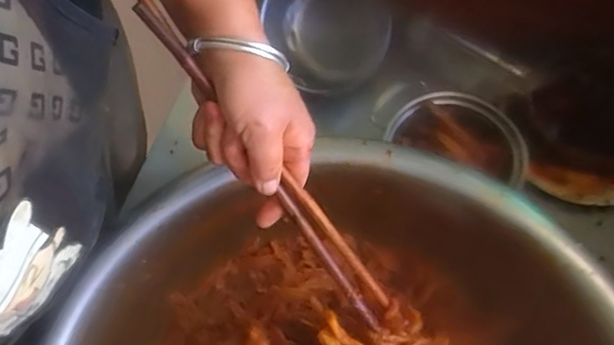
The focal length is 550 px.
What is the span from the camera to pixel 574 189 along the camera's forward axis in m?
0.851

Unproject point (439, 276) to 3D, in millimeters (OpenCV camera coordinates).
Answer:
(133, 106, 580)

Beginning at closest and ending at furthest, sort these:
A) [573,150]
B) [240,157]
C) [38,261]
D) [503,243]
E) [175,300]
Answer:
[38,261]
[240,157]
[503,243]
[175,300]
[573,150]

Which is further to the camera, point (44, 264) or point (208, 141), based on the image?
point (208, 141)

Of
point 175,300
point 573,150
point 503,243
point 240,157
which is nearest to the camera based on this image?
point 240,157

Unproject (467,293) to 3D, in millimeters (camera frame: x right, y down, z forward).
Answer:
(158, 121, 574)

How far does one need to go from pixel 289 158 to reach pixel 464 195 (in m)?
0.228

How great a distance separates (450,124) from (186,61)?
0.398m

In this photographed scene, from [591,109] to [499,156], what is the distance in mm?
203

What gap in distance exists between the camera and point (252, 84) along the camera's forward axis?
34.6 centimetres

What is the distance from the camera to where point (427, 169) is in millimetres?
545

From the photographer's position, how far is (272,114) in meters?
0.351

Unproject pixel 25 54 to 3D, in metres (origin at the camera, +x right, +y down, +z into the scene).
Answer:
(-0.116, -0.049, 0.214)

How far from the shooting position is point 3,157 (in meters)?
0.211

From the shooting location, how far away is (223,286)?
64.7 cm

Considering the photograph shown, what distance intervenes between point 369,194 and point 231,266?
19.6 centimetres

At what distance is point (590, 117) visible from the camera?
2.540 feet

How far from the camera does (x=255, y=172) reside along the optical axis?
375 mm

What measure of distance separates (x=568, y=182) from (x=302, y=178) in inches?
23.56

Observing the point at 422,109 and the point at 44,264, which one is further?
the point at 422,109

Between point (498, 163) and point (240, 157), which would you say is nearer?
point (240, 157)

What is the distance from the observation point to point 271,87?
0.351 metres

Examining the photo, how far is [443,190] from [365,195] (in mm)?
76
